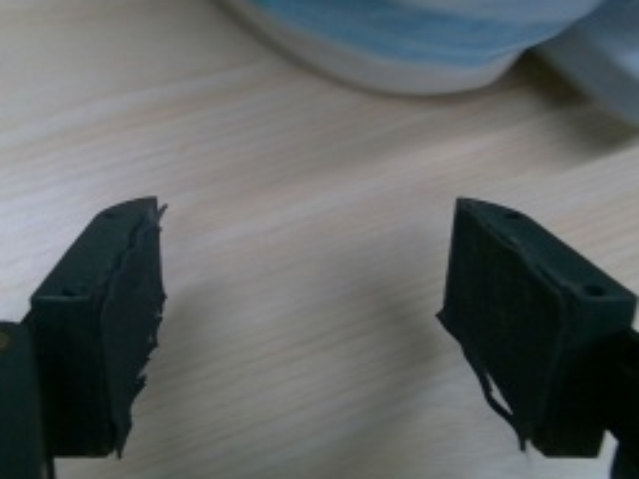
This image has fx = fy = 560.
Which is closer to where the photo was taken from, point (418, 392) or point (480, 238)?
point (480, 238)
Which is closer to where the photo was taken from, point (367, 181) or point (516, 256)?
point (516, 256)
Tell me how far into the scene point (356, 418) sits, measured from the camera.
11.4cm
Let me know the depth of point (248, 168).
13.4cm
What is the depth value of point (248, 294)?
12.1cm
